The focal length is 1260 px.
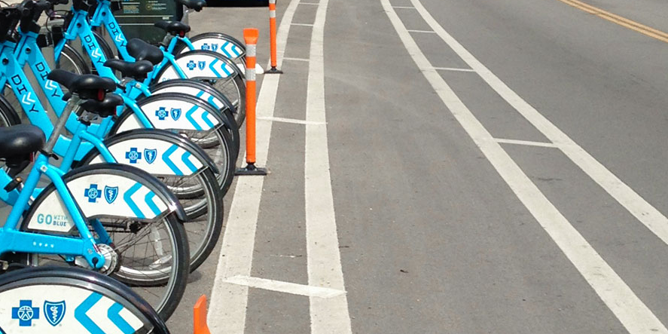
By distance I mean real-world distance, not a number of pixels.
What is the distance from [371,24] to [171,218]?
1648 centimetres

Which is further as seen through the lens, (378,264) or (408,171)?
(408,171)

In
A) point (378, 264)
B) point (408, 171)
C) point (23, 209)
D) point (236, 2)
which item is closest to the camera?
point (23, 209)

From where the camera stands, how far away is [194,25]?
21928 millimetres

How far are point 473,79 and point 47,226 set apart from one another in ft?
32.5

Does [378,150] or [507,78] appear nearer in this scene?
[378,150]

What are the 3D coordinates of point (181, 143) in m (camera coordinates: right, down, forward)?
(-0.82, -0.12, 6.90)

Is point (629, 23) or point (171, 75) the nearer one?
point (171, 75)

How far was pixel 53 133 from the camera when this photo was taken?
18.9 ft

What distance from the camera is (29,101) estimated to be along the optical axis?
7.91 metres

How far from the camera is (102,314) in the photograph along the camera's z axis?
13.3ft

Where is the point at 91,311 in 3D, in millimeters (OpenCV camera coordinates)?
(-762, 454, 4047)

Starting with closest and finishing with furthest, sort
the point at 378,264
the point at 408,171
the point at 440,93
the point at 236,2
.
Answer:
the point at 378,264
the point at 408,171
the point at 440,93
the point at 236,2

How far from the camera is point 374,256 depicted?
298 inches

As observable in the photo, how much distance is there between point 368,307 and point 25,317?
2.78 meters

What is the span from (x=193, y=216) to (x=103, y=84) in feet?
2.96

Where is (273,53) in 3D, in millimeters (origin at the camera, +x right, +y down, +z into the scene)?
(-743, -1404, 15864)

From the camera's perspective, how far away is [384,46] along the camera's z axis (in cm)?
1873

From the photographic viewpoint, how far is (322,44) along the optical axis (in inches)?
739

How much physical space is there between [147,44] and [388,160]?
7.32 ft

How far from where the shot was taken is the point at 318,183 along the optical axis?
9.54m

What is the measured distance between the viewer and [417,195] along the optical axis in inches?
361

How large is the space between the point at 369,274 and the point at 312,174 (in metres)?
2.75
